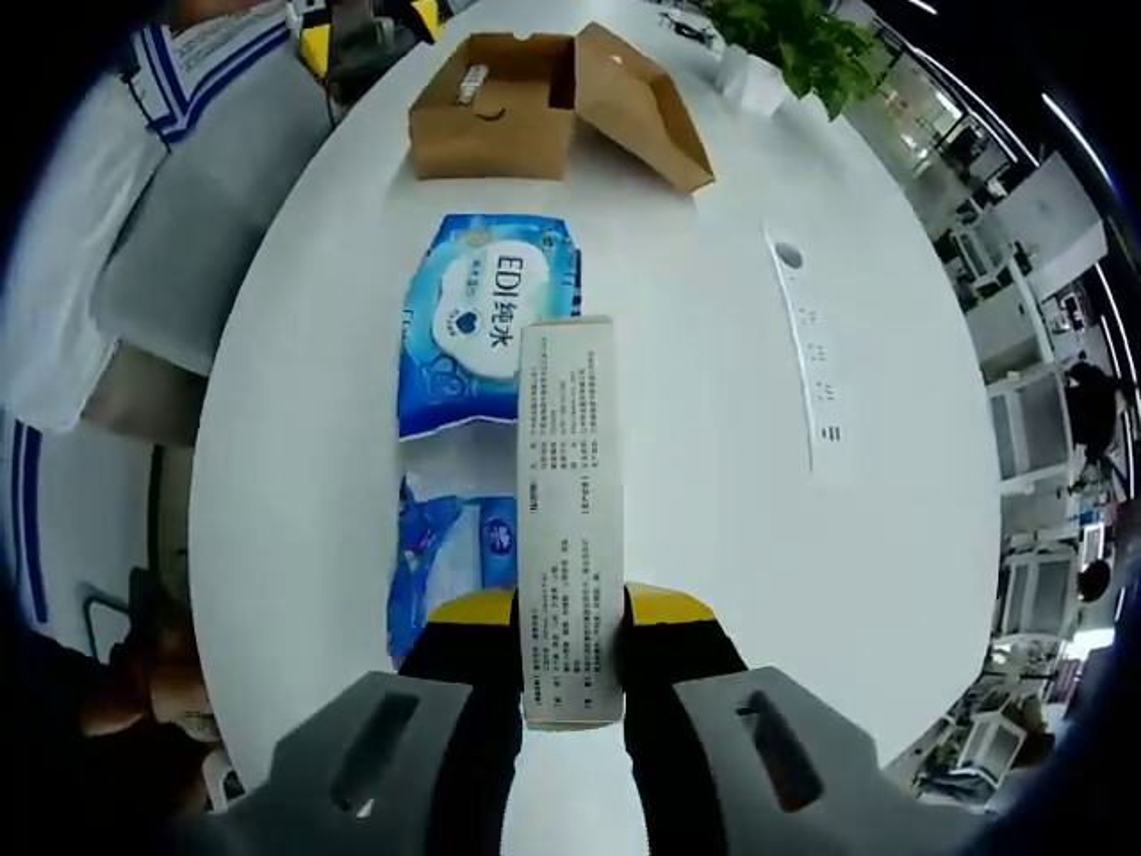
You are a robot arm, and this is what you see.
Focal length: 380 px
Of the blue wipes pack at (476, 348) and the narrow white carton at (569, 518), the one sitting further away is the blue wipes pack.
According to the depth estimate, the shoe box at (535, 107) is 0.243 metres from the camera.
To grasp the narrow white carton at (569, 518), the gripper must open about 0.027 metres.
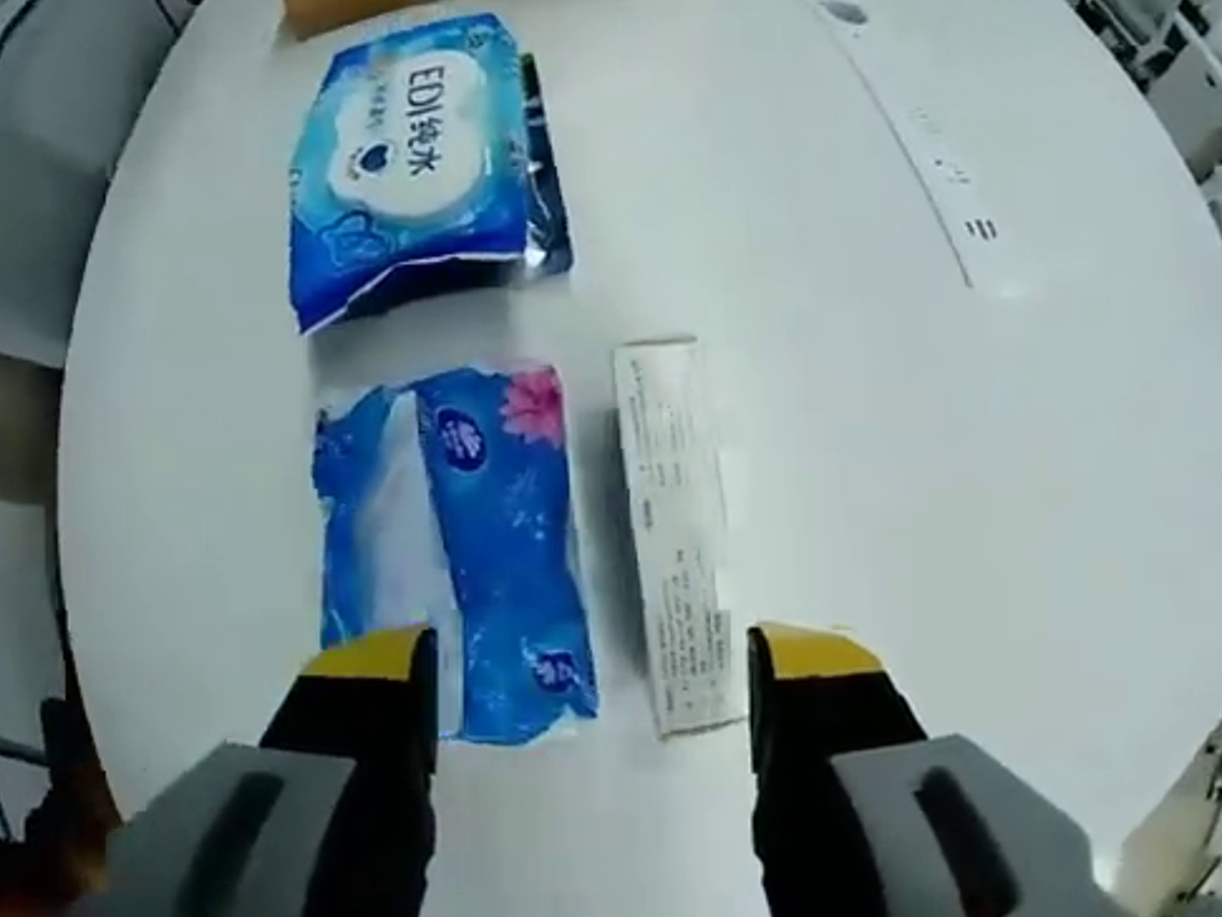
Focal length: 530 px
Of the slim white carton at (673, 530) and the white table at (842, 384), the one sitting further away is the white table.
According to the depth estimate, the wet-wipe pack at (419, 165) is 0.204 metres from the camera.
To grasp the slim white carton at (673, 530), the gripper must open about 0.026 metres.
